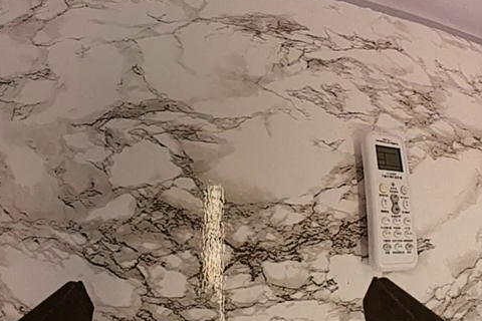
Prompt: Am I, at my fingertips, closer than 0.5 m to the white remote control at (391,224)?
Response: Yes.

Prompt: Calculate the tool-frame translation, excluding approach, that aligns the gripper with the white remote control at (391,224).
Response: Right by 0.144 m; down by 0.097 m.

